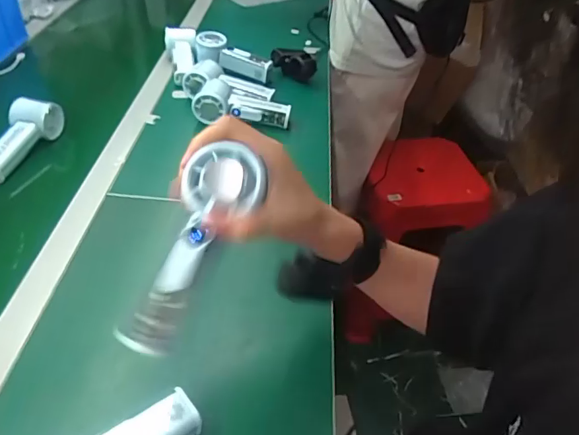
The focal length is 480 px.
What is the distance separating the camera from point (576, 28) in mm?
1348

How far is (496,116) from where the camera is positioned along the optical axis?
1.471 m

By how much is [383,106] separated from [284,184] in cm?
81.8

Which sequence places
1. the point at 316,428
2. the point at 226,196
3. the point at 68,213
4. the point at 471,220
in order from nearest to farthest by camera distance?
the point at 226,196
the point at 316,428
the point at 68,213
the point at 471,220

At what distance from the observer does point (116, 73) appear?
165.3cm

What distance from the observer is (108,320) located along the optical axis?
0.538 meters

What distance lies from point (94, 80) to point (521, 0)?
1.332 m

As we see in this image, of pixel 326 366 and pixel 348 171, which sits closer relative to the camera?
pixel 326 366

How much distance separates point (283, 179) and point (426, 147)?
103.9cm

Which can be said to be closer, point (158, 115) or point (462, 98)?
point (158, 115)

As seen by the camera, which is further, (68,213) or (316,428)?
(68,213)

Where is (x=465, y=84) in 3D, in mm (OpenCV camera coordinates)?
(489, -373, 1353)

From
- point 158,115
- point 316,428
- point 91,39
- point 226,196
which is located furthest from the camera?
point 91,39

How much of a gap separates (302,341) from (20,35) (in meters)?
0.923

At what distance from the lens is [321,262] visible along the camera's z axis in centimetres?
43.3

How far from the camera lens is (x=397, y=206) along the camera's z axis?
1.113 meters

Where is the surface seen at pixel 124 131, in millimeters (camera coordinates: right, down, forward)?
(-260, -135, 736)

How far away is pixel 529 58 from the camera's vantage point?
1345 mm

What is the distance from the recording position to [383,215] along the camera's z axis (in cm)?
112.6

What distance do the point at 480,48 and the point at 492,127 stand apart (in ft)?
0.978

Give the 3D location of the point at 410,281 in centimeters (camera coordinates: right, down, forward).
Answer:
(10.9, 5.8, 44.5)

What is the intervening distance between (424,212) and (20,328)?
2.859 ft

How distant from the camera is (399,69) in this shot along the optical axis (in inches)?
41.14
